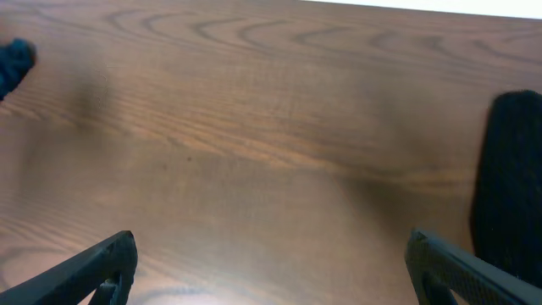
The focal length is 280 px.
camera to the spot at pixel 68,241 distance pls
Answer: Estimated at 37.4 centimetres.
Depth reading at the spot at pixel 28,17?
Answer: Its depth is about 58.4 centimetres.
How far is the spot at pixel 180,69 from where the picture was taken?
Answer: 48.6 centimetres, roughly.
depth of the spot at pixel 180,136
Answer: About 42.8 centimetres from the camera.
